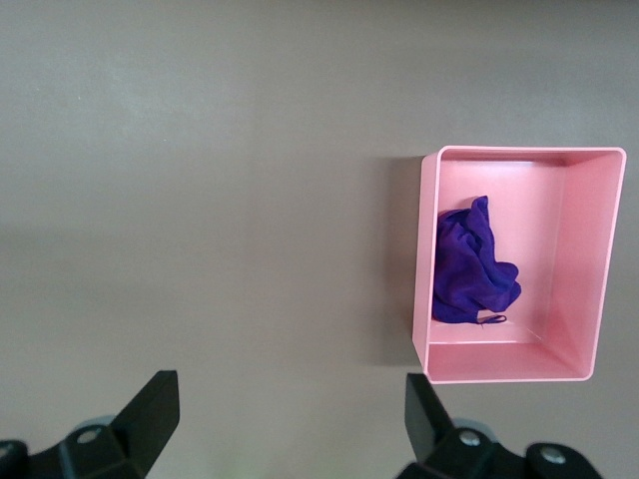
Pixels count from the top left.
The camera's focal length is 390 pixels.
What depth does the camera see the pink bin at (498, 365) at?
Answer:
568mm.
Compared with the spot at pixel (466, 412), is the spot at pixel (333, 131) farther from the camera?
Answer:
No.
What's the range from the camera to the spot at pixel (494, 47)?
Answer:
544mm.
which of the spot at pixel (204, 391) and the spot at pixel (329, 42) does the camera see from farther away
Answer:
The spot at pixel (204, 391).
